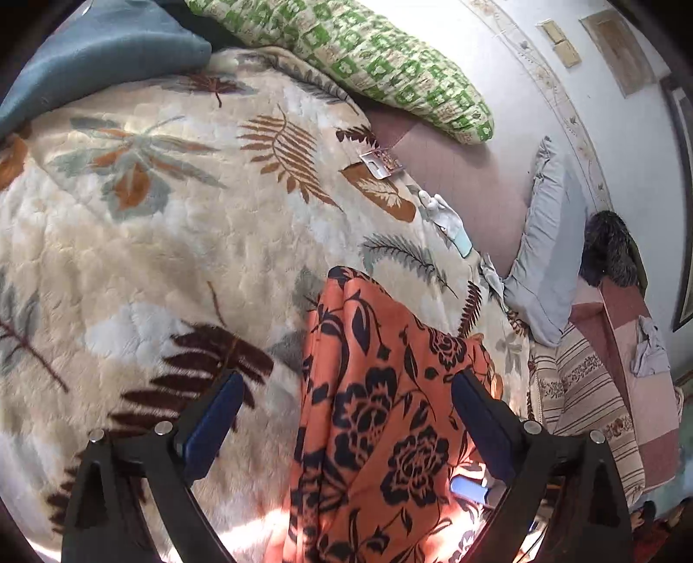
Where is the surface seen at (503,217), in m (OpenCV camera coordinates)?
(0.401, -0.205, 0.565)

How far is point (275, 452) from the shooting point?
0.14m

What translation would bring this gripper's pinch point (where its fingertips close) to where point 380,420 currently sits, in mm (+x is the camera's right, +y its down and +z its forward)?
(21, 38, 15)

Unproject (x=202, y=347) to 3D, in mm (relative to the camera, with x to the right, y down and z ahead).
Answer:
(-82, 29, 136)

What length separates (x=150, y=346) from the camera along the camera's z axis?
0.370ft

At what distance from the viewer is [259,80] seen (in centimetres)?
28.8

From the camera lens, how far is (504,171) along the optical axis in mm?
551

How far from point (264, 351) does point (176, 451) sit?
4.34 inches

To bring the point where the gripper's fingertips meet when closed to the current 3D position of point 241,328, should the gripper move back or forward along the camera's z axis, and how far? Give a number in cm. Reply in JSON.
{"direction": "forward", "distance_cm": 3.3}

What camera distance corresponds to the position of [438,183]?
0.52m

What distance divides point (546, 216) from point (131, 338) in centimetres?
80.6

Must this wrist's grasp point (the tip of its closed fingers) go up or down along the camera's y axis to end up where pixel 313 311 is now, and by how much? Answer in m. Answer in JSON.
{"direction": "up", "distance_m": 0.024}

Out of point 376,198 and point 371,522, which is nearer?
point 371,522

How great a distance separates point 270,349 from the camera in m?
0.17

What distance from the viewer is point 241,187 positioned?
0.21 m

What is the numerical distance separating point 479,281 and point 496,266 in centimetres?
11.6

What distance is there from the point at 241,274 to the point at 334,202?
16.3 centimetres

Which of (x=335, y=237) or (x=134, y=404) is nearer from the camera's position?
(x=134, y=404)

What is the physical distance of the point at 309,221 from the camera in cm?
25.4

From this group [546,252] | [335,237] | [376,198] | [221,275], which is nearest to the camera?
[221,275]

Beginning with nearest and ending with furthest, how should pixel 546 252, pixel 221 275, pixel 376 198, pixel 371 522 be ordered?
pixel 371 522 < pixel 221 275 < pixel 376 198 < pixel 546 252

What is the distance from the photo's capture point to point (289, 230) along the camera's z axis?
0.23m

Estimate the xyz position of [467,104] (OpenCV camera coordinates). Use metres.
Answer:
(0.234, -0.370, 0.368)

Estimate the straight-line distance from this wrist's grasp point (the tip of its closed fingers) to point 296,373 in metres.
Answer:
0.06

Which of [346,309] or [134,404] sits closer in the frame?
[134,404]

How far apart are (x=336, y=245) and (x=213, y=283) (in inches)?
5.52

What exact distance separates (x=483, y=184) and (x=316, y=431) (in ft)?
2.05
